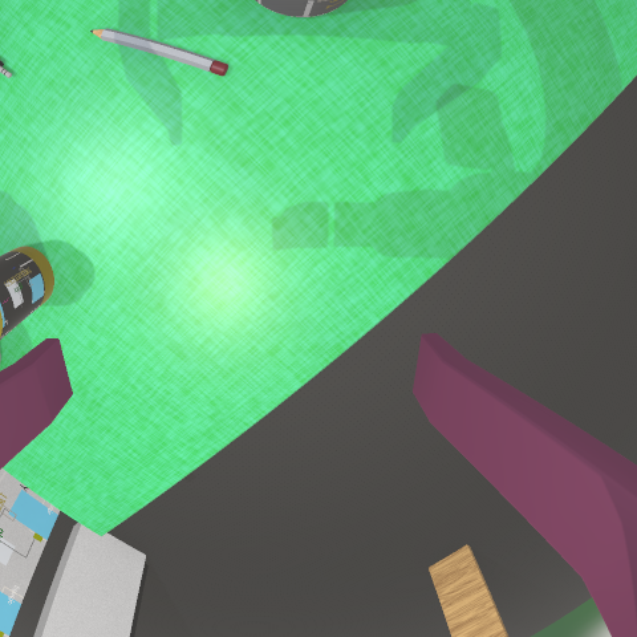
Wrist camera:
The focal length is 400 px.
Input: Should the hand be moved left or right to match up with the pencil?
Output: Left
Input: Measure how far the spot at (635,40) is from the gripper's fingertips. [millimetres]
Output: 413 mm
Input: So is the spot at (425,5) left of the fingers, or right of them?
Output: Right
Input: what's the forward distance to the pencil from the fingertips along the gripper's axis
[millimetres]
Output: 147 mm
